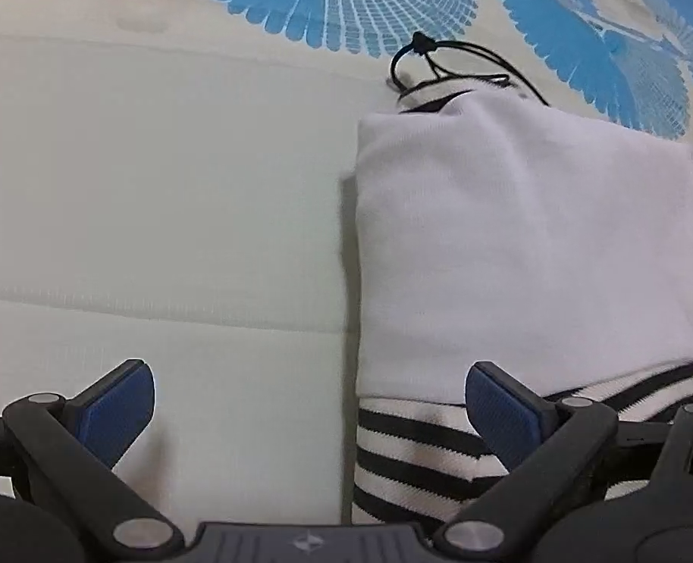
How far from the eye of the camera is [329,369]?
27.0cm

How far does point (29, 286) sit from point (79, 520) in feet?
0.675

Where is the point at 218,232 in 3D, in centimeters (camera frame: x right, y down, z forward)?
(-6.4, -2.4, 27.8)

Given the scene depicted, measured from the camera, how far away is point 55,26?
289mm

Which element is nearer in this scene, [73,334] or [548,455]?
[548,455]

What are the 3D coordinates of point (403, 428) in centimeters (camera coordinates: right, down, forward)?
(2.2, 5.5, 20.5)

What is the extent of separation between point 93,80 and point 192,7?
94 millimetres

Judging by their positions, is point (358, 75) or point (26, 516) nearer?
point (26, 516)

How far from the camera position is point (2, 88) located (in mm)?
260

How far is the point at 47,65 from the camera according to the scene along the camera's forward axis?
0.909ft

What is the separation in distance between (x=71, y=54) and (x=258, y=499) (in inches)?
10.50

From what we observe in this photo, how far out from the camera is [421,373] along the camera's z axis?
0.684ft

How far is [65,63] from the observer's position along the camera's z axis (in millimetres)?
282

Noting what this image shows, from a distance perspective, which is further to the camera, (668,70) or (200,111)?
(668,70)

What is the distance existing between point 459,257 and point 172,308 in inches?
5.22

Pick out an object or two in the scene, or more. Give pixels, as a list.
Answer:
- folded garment [542,244]

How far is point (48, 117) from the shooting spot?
26.6 centimetres

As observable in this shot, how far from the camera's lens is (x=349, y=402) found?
0.875ft
